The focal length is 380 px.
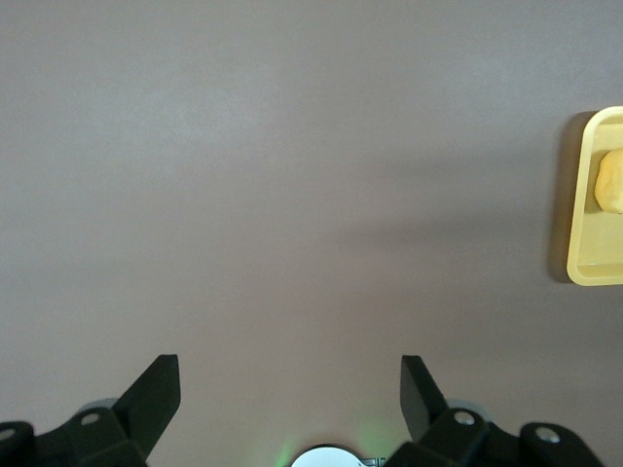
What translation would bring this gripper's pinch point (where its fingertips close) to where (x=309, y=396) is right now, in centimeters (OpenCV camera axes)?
(0.1, 21.1, 48.2)

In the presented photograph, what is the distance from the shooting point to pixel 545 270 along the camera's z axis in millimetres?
579

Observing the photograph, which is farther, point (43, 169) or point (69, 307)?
point (69, 307)

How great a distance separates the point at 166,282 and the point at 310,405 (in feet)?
1.048

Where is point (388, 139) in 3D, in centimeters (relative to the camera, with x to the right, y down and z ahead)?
(10.6, -14.0, 53.8)

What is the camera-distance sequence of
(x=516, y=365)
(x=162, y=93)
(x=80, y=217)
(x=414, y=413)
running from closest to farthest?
(x=414, y=413)
(x=162, y=93)
(x=80, y=217)
(x=516, y=365)

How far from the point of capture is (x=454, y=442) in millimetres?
96

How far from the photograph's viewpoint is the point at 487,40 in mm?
502

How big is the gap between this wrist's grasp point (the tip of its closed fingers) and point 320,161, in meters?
0.421

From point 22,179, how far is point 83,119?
138 millimetres

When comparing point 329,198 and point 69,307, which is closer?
point 329,198

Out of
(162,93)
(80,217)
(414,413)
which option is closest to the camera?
(414,413)

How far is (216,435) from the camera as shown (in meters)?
0.673

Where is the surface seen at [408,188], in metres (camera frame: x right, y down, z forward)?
(0.138, -0.073, 0.554)

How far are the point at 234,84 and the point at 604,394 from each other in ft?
2.530

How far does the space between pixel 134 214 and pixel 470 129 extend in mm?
512

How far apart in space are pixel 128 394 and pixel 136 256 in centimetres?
52.2

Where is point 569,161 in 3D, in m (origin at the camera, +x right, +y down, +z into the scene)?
(0.368, -0.109, 0.538)

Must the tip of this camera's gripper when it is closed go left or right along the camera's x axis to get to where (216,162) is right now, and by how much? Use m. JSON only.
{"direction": "left", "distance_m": 0.133}

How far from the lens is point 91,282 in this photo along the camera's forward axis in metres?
0.607

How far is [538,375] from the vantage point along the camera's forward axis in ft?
2.041

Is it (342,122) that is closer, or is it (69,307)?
(342,122)

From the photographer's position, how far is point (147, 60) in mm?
519

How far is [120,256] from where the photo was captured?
593 millimetres

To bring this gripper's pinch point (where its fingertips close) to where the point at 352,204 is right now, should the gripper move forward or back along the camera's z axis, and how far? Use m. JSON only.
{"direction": "forward", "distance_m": 0.398}

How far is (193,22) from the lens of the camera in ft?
1.660

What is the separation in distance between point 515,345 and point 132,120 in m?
0.687
